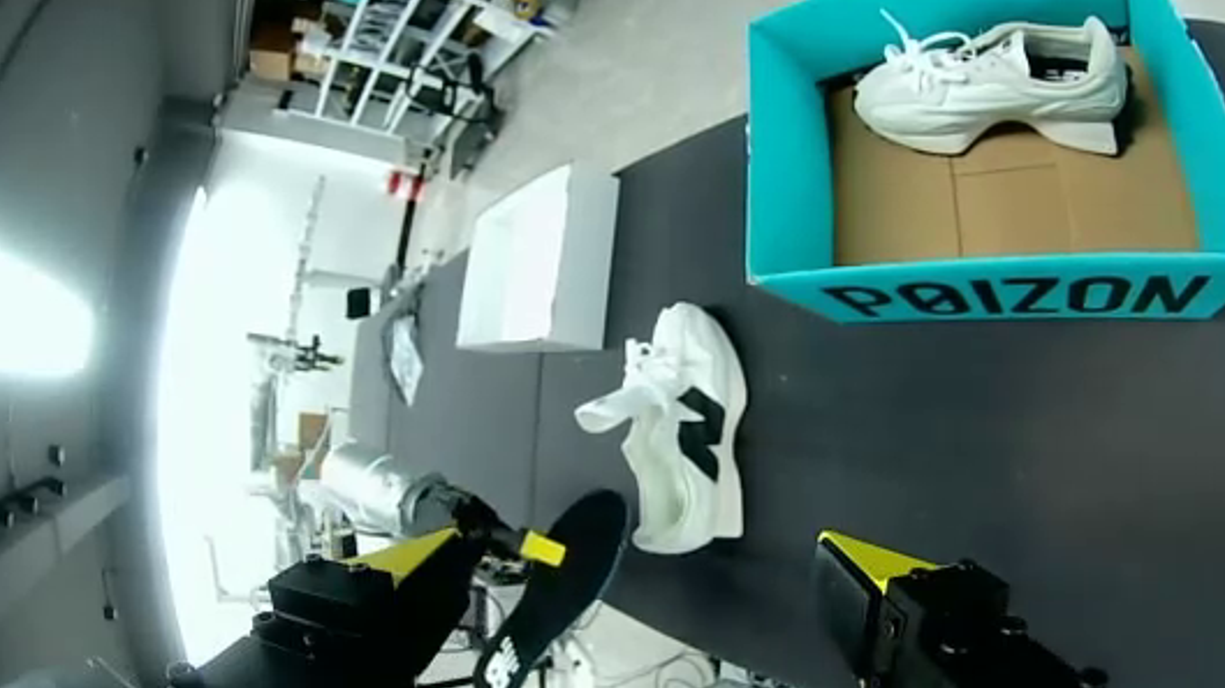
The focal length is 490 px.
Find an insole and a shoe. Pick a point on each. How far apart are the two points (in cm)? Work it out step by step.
Insole: at (549, 591), depth ≈ 44.7 cm
Shoe: at (675, 415), depth ≈ 51.6 cm
Offset across the image ≈ 21.4 cm
Depth offset = 51.6 - 44.7 = 6.9 cm
Straight-line distance = √(offset across the image² + depth offset²) = √(21.4² + 6.9²) = 22.5 cm
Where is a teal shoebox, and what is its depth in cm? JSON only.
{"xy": [1010, 286], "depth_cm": 26.1}
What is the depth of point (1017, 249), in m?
0.333
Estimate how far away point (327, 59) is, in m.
3.081
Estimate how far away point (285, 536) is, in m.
1.491
